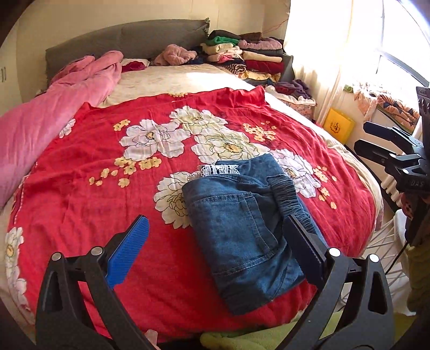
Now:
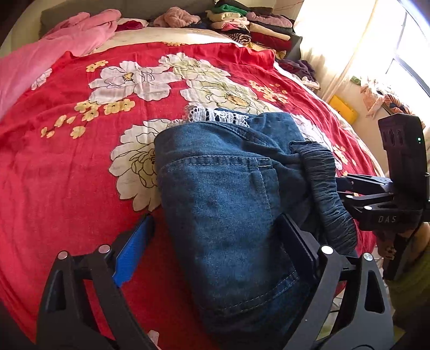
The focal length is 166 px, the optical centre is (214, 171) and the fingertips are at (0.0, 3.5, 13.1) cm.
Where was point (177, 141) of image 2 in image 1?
[197, 189]
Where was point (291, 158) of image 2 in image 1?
[266, 190]
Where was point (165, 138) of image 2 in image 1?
[189, 187]
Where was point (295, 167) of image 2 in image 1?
[268, 195]
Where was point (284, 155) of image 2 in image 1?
[261, 188]
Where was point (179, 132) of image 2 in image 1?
[197, 184]
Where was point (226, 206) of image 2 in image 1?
[226, 220]
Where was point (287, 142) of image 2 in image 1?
[266, 177]
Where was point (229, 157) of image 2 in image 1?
[226, 195]
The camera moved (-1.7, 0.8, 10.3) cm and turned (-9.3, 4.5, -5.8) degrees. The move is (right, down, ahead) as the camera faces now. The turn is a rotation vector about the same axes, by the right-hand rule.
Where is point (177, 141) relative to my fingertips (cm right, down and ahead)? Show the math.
Match in image 1: (197, 189)
Lens distortion: too large to triangulate
Depth ≈ 11.8 cm
Right of the camera = (x - centre x) · depth / focal length = (177 - 214) · 11.8 / 166 = -2.6 cm
Down from the camera = (y - centre y) · depth / focal length = (141 - 171) · 11.8 / 166 = -2.1 cm
Offset = (right, down, depth) - fingertips = (-2.6, -2.1, 11.8) - (0.0, 3.5, 13.1) = (-2.6, -5.6, -1.3) cm
Between the fingers? no
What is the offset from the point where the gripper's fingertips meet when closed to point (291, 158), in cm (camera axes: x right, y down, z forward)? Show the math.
Match in image 1: (266, 190)
Lens distortion: too large to triangulate
Depth ≈ 12.6 cm
Right of the camera ≈ 6.4 cm
Down from the camera ≈ -1.1 cm
Offset = (right, down, depth) - fingertips = (6.4, -1.1, 12.6) - (0.0, 3.5, 13.1) = (6.4, -4.6, -0.5) cm
Between the fingers? no
